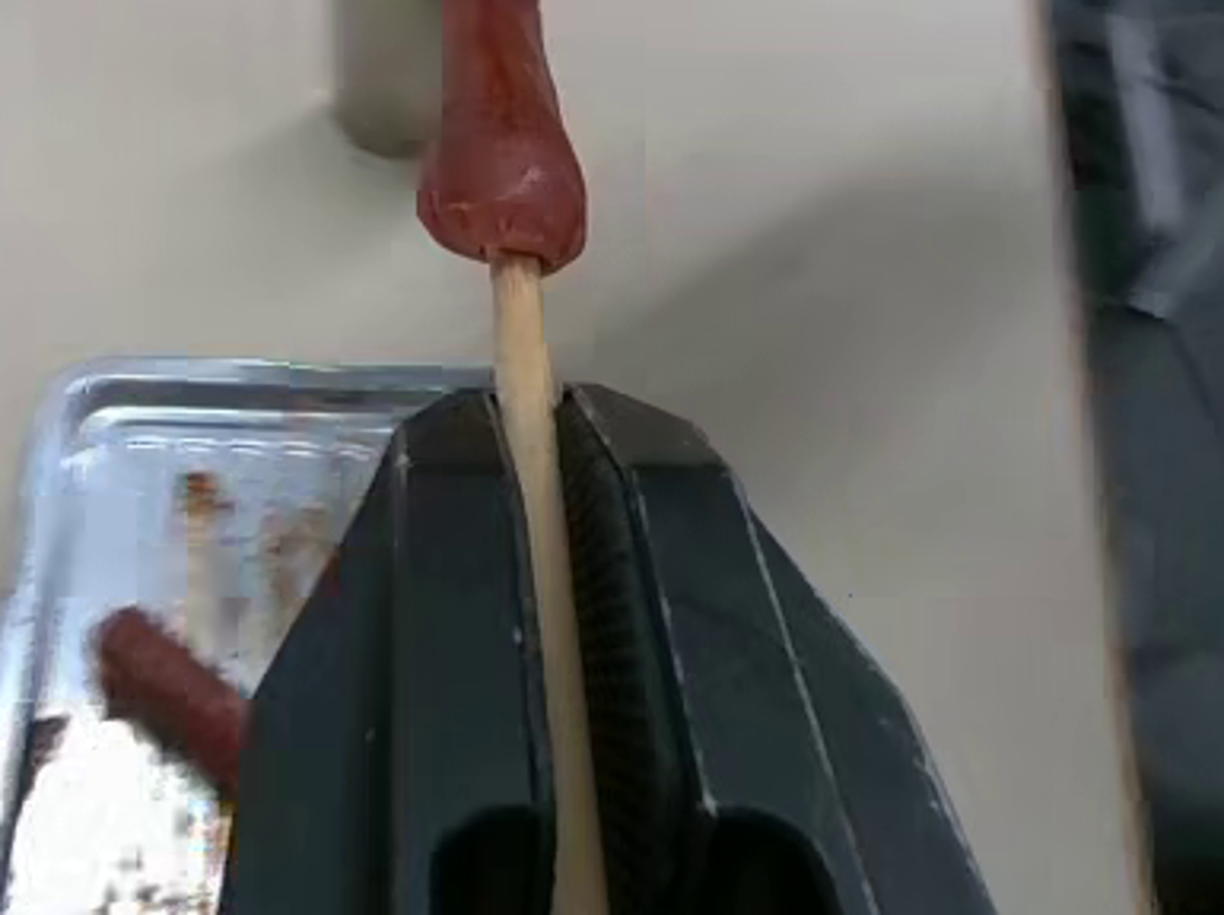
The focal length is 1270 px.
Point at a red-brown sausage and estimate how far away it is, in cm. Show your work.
Location: (157, 678)
Edge pixels: (149, 732), (204, 666)
Size in pixels = √((204 − 149)² + (732 − 666)²) = 86 px
Actual size ≈ 1.7 cm
Distance from the camera = focal length × actual size ÷ size in pixels = 1270 × 1.7 ÷ 86 = 25.1 cm
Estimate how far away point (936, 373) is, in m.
0.349
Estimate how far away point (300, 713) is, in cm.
6.5
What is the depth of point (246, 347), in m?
0.335
